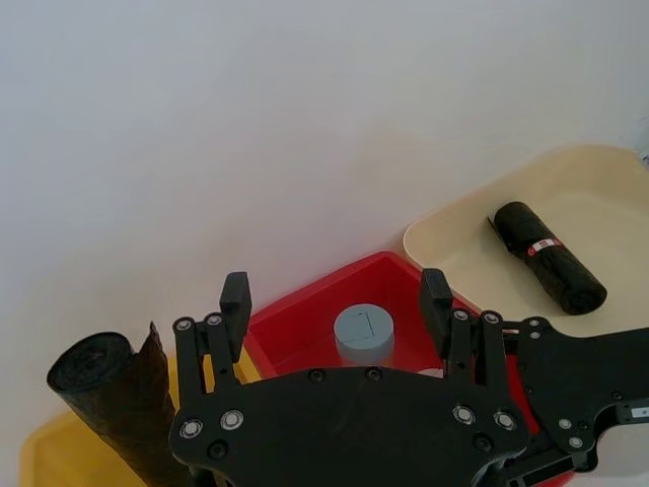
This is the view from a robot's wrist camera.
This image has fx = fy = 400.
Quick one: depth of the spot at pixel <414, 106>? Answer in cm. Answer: Close to 38.9 cm.
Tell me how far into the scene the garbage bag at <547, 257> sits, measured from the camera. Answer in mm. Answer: The garbage bag at <547, 257> sits about 435 mm away.
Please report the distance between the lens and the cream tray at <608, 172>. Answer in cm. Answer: The depth is 53.2 cm.
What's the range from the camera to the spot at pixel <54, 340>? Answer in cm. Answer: The spot at pixel <54, 340> sits about 31.4 cm away.
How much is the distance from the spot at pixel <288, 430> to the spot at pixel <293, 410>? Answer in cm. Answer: Estimated: 0.6 cm.
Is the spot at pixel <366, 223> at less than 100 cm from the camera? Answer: Yes.
